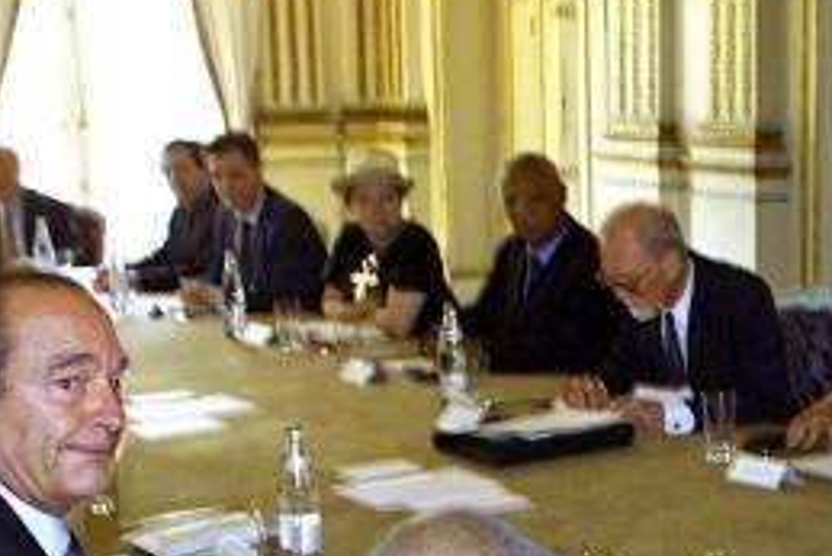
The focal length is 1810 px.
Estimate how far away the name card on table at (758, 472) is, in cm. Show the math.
Opposite edges: (727, 466), (788, 478)
True span ≈ 12.9 cm
Span in pixels = sqrt((788 - 727)^2 + (478 - 466)^2) = 62 px
Distance from the camera = focal length * true span / span in pixels = 1810 * 12.9 / 62 = 376.6 cm
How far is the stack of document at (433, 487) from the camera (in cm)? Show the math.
Opposite edges: (341, 495), (519, 493)
True span ≈ 37.2 cm
Span in pixels = sqrt((519 - 341)^2 + (495 - 493)^2) = 178 px
Distance from the camera = focal length * true span / span in pixels = 1810 * 37.2 / 178 = 378.3 cm
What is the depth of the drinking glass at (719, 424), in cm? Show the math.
Opposite edges: (716, 390), (721, 467)
True span ≈ 17.2 cm
Span in pixels = sqrt((721 - 716)^2 + (467 - 390)^2) = 77 px
Distance from the camera = focal length * true span / span in pixels = 1810 * 17.2 / 77 = 404.3 cm
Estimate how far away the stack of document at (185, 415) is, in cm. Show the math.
Opposite edges: (130, 419), (256, 408)
True span ≈ 33.7 cm
Span in pixels = sqrt((256 - 130)^2 + (419 - 408)^2) = 126 px
Distance from the camera = focal length * true span / span in pixels = 1810 * 33.7 / 126 = 484.1 cm
